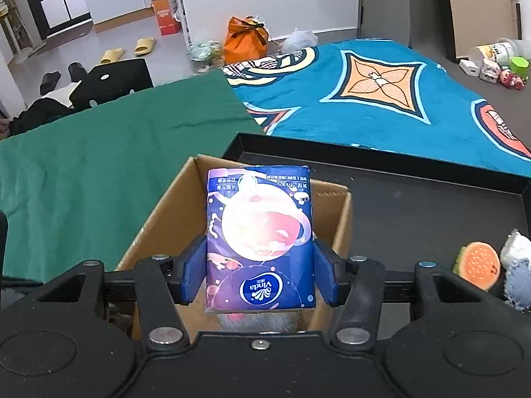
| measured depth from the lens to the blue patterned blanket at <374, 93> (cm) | 47.4 |
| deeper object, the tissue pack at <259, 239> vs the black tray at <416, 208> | black tray |
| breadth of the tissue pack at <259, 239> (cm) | 4.0 |
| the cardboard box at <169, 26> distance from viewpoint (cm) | 175.8 |
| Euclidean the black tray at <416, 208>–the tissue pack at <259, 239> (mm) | 258 |
